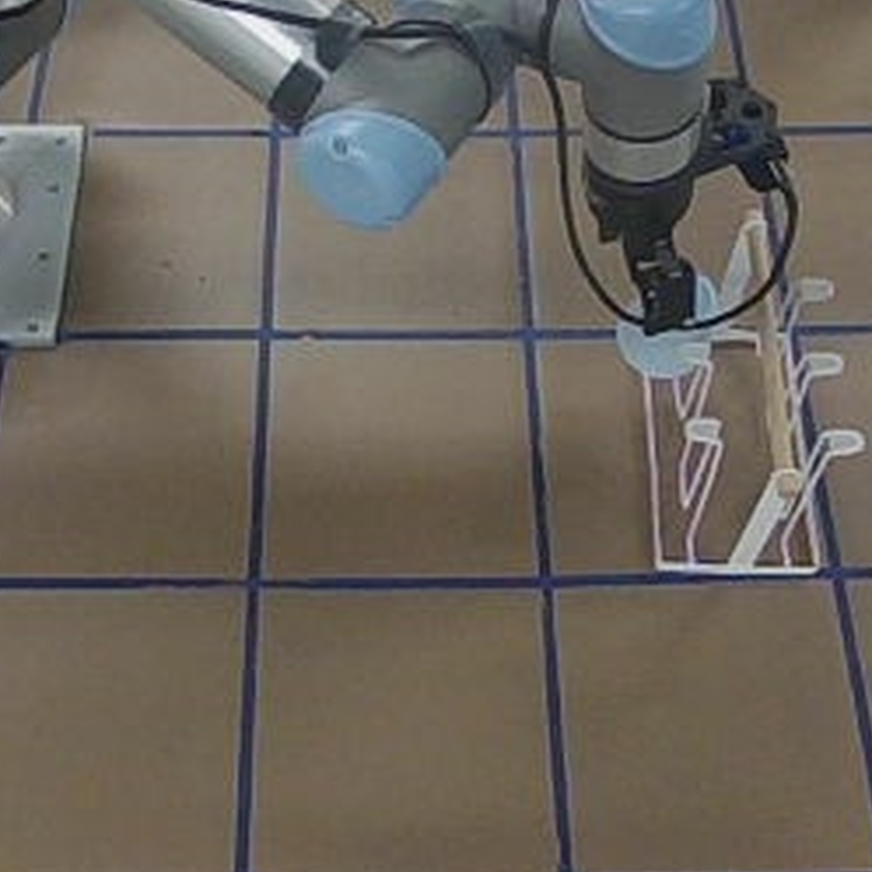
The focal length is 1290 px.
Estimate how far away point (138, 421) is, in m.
1.13
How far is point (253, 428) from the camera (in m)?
1.13
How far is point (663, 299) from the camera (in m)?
0.90
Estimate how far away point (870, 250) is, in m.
1.22
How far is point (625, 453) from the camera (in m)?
1.12
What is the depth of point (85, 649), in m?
1.03
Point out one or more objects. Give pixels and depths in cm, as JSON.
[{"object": "white wire cup rack", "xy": [733, 457], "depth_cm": 110.7}]
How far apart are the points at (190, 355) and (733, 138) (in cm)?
52.9
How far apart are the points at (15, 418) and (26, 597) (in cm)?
16.9
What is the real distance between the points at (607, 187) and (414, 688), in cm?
42.0
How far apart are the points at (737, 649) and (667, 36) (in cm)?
51.7
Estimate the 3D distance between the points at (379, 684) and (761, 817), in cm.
30.3
